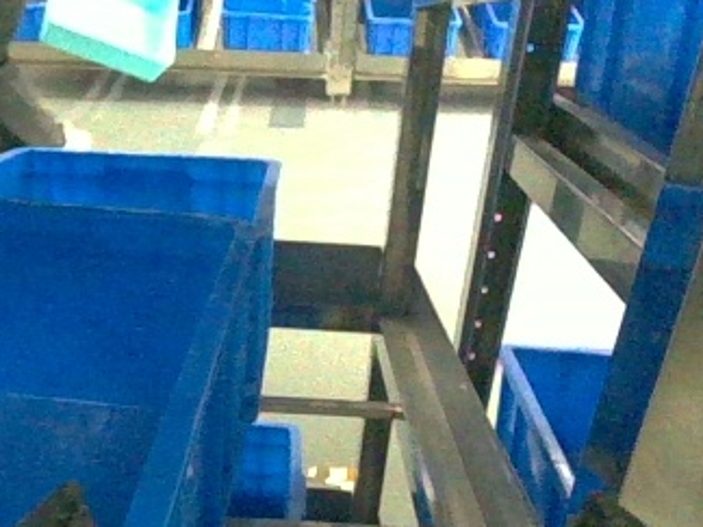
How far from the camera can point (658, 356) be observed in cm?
27.6

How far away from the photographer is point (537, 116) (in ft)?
3.173

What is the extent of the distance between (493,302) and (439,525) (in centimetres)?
46.3

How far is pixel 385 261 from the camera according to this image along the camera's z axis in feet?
3.476

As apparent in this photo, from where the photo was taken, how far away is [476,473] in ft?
2.163

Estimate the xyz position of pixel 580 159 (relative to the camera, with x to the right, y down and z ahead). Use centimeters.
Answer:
(22.4, -10.2, 90.9)

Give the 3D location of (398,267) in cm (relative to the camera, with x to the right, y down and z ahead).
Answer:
(5.3, 0.7, 105.2)

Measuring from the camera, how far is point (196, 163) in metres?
1.059

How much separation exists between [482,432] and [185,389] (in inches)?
14.30

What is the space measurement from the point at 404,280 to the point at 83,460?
53.3cm

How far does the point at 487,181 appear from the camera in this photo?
39.67 inches

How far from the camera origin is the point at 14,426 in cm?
62.1

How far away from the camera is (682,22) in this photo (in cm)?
81.0

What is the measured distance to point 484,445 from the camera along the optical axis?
2.207 feet

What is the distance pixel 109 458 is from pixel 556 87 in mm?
620

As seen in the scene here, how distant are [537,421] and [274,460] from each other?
1.148ft

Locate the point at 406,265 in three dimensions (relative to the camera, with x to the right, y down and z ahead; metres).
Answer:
(0.063, 0.004, 1.051)

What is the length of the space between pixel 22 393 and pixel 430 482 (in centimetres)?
33.1
